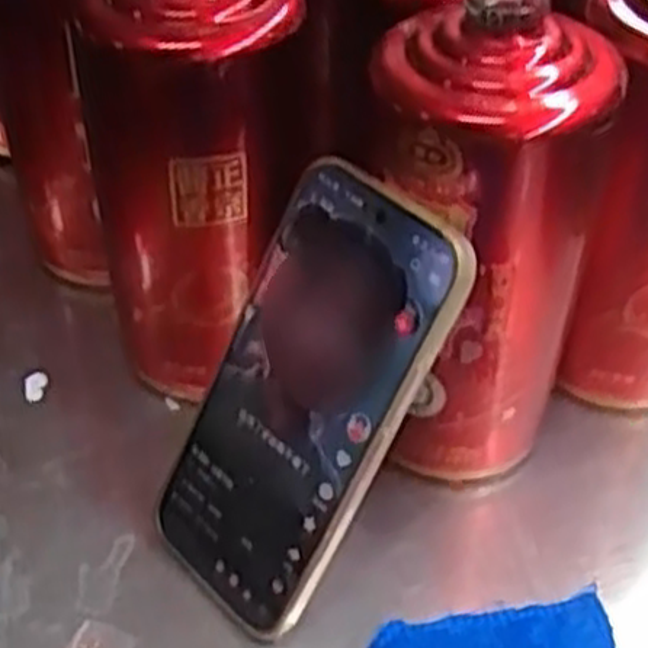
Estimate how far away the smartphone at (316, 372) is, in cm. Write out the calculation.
Edge pixels: (407, 196), (208, 594)
True size parallel to the image plane ~ 15.3 cm
Size in pixels = sqrt((407 - 208)**2 + (594 - 196)**2) = 445 px
Focal length ~ 1080 px
Distance from the camera = focal length * true size / size in pixels = 1080 * 15.3 / 445 = 37.1 cm
